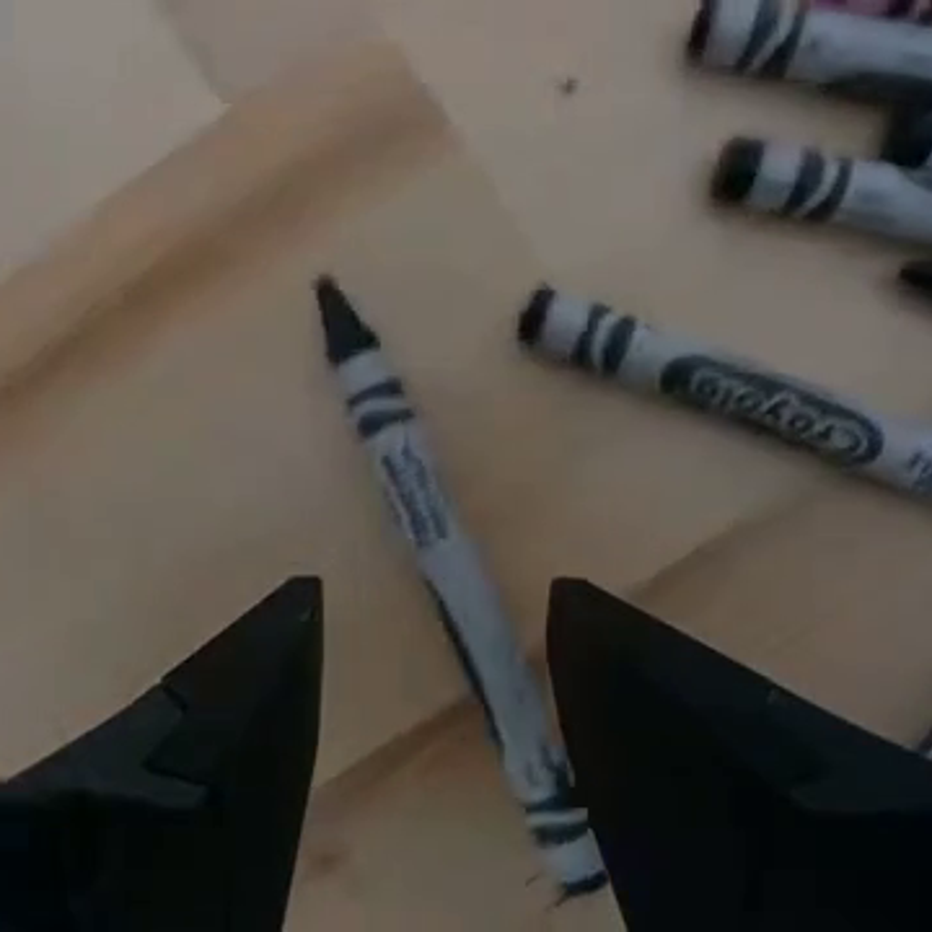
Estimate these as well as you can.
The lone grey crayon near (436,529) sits 13mm from the gripper's fingertips.
